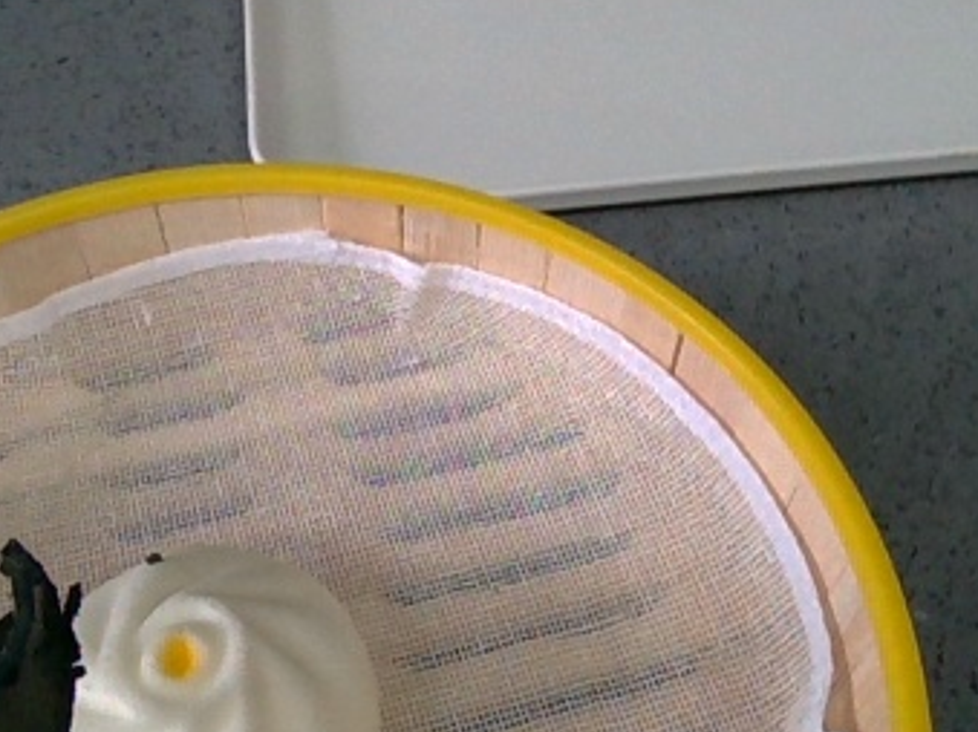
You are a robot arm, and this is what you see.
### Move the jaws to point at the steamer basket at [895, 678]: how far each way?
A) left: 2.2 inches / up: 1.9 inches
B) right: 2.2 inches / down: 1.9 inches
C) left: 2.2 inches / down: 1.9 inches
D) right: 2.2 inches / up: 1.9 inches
B) right: 2.2 inches / down: 1.9 inches

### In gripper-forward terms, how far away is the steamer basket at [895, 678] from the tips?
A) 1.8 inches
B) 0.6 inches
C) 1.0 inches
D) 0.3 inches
A) 1.8 inches

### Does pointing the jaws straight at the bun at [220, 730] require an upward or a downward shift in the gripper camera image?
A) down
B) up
A) down

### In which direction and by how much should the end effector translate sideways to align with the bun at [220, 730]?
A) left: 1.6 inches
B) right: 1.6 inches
A) left: 1.6 inches

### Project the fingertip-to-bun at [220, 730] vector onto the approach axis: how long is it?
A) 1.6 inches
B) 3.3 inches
A) 1.6 inches

